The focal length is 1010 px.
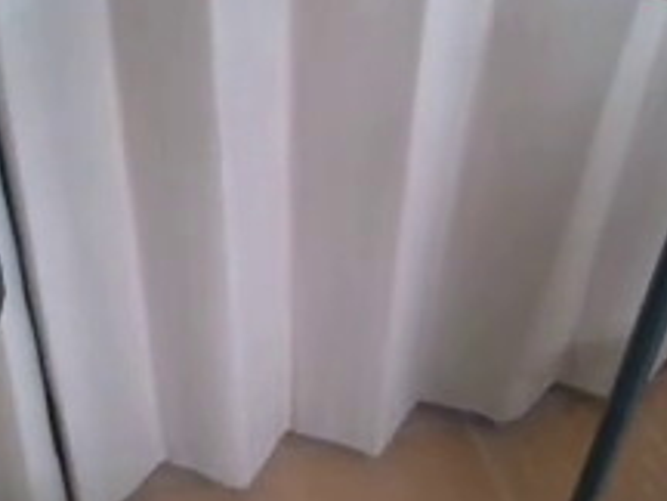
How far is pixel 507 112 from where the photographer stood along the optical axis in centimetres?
112.2

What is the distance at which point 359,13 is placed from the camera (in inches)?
37.92

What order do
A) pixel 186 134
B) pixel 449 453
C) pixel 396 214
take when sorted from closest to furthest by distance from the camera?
pixel 186 134 < pixel 396 214 < pixel 449 453

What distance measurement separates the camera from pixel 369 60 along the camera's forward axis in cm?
98.7

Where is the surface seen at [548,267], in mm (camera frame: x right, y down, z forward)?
(255, 21, 1229)

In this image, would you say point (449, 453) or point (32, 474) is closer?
point (32, 474)

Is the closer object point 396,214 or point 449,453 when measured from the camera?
point 396,214

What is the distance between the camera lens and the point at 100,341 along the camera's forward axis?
1098 millimetres

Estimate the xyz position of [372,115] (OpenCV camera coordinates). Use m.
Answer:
(0.037, -0.133, 1.026)

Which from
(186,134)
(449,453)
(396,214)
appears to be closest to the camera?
(186,134)

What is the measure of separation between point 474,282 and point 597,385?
0.312 m

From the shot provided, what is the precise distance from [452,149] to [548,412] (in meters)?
0.529

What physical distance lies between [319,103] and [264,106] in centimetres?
6.3

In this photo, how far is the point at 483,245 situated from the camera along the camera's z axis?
4.069ft

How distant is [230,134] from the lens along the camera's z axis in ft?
3.177

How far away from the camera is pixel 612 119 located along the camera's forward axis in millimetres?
1112

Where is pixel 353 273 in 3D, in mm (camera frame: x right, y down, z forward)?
(21, 26, 1164)

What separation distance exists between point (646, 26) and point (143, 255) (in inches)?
22.42

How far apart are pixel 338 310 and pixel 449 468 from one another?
32.9 cm

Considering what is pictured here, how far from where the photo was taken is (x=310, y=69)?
1.017 metres

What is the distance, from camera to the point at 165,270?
3.586ft

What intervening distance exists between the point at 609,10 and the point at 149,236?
51.5 cm
